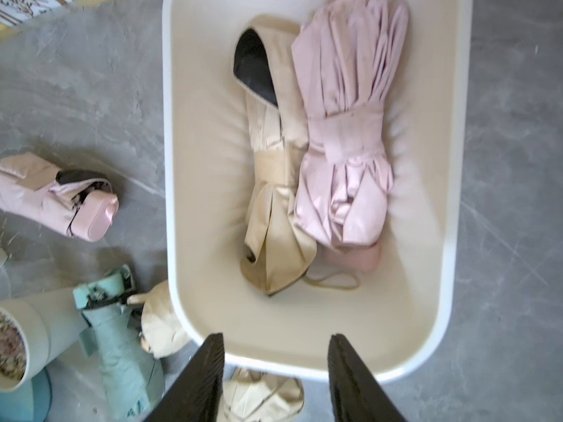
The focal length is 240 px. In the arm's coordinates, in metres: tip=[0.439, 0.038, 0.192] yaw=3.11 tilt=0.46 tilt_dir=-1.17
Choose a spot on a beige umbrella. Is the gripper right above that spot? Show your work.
Beige umbrella: at (281, 248)
Where the gripper would land: (298, 272)
Gap right in the image ≈ -0.016 m
Gap up in the image ≈ 0.018 m
Image right, in the arm's axes = (cos(yaw), sin(yaw)) = (cos(3.11), sin(3.11)) = (-1.000, 0.032)
Image up, in the arm's axes = (-sin(yaw), cos(yaw)) = (-0.032, -1.000)
Move = gap right × image right + gap up × image up = -0.016 × (-1.000, 0.032) + 0.018 × (-0.032, -1.000) = (0.015, -0.019) m
Goal = tip + move = (0.439, 0.038) + (0.015, -0.019) = (0.454, 0.019) m
Length of the move = √(0.015² + (-0.019)²) = 0.024 m
Lined up (within 0.02 m)? 0.024 ≥ 0.02, so no
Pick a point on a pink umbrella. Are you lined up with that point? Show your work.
Pink umbrella: at (347, 47)
Where the gripper would land: (298, 272)
Gap right in the image ≈ 0.032 m
Gap up in the image ≈ 0.151 m
Image right, in the arm's axes = (cos(yaw), sin(yaw)) = (cos(3.11), sin(3.11)) = (-1.000, 0.032)
Image up, in the arm's axes = (-sin(yaw), cos(yaw)) = (-0.032, -1.000)
Move = gap right × image right + gap up × image up = 0.032 × (-1.000, 0.032) + 0.151 × (-0.032, -1.000) = (-0.037, -0.150) m
Goal = tip + move = (0.439, 0.038) + (-0.037, -0.150) = (0.402, -0.112) m
Length of the move = √((-0.037)² + (-0.150)²) = 0.154 m
Lined up (within 0.02 m)? 0.154 ≥ 0.02, so no
